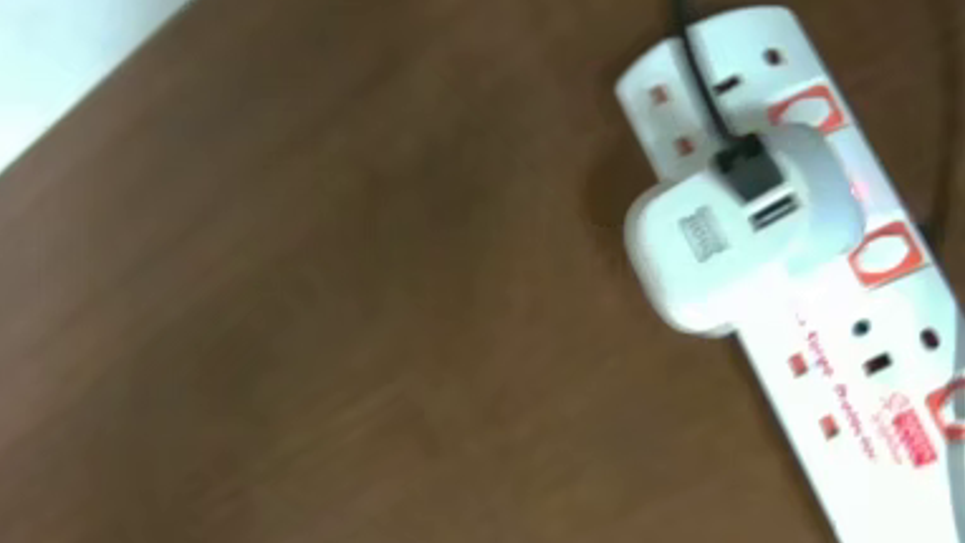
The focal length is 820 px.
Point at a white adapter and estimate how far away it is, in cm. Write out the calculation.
Location: (718, 243)
Edges: (643, 285), (847, 180)
Size in pixels = √((847 − 643)² + (285 − 180)²) = 229 px
Actual size ≈ 6.9 cm
Distance from the camera = focal length × actual size ÷ size in pixels = 820 × 6.9 ÷ 229 = 24.7 cm
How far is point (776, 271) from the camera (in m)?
0.25
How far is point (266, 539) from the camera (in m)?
0.38
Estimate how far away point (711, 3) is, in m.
0.32
